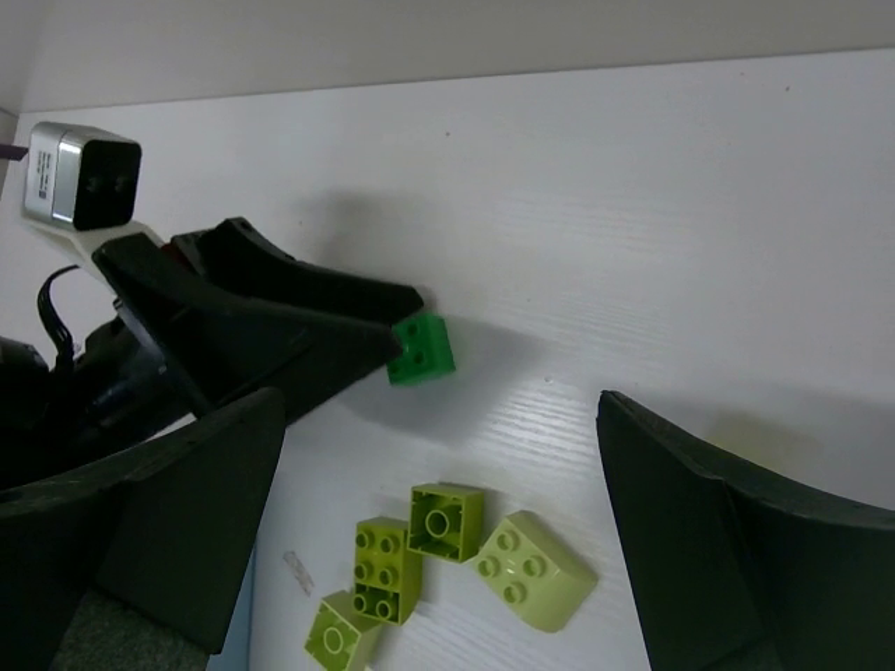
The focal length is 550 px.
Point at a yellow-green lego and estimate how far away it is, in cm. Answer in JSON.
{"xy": [343, 636], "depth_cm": 28.8}
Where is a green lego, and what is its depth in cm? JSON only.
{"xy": [523, 562], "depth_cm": 24.5}
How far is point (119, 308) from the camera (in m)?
0.222
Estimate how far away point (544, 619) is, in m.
0.245
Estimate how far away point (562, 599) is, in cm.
24.3
